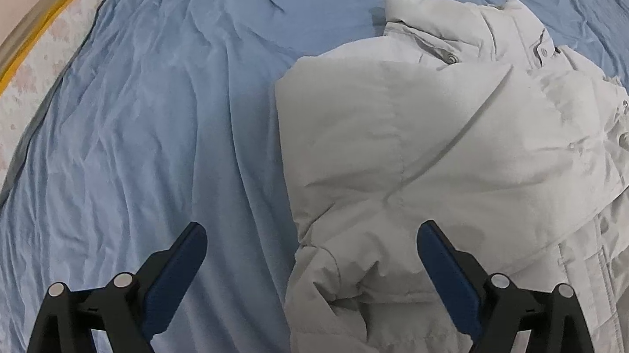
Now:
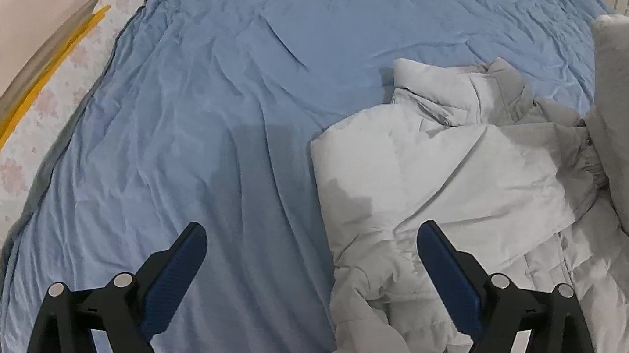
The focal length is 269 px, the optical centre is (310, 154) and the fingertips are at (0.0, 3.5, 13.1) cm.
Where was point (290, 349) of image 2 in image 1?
[236, 348]
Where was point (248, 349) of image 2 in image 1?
[190, 342]
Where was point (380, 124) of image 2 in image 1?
[366, 58]
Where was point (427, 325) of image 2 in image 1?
[421, 337]
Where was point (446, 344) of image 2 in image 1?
out of view
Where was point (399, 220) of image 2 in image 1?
[393, 184]
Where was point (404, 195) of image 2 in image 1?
[400, 150]
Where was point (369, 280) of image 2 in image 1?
[340, 270]
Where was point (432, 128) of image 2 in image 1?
[434, 66]
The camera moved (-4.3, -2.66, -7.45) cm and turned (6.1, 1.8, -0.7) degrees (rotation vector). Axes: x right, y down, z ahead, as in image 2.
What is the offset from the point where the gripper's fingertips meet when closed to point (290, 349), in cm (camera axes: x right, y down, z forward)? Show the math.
In image 1: (236, 348)
Lens distortion: too large to triangulate
Depth ≈ 22.8 cm
Right of the camera ≈ -2.1 cm
Down from the camera ≈ 20.5 cm
From the fingertips = (right, down, depth) − fingertips = (-2.1, 20.5, 22.8) − (0.0, 3.5, 13.1) = (-2.1, 17.0, 9.7) cm
Is that point where the fingertips would close? no
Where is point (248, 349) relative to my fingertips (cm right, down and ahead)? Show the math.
In image 1: (190, 342)
Lens distortion: too large to triangulate
Depth ≈ 23.2 cm
Right of the camera ≈ -6.7 cm
Down from the camera ≈ 21.3 cm
From the fingertips = (right, down, depth) − fingertips = (-6.7, 21.3, 23.2) − (0.0, 3.5, 13.1) = (-6.7, 17.8, 10.1) cm
Is that point where the fingertips would close? no
